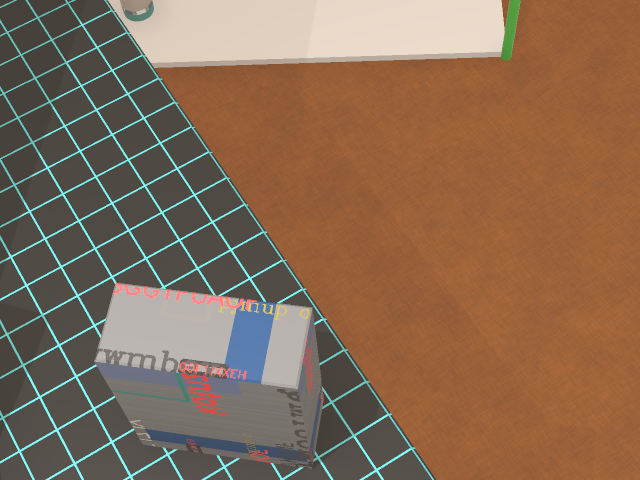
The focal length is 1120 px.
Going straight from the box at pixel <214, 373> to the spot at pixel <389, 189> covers 1.17m.
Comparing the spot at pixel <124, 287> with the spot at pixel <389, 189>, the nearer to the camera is the spot at pixel <124, 287>.
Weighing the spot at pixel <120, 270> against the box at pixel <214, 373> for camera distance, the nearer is the box at pixel <214, 373>.
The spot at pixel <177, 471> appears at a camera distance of 0.45m.
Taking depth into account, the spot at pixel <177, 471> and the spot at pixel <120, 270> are 0.10m apart.
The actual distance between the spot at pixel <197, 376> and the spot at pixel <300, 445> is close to 0.07m.
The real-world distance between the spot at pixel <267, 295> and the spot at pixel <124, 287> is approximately 0.11m.
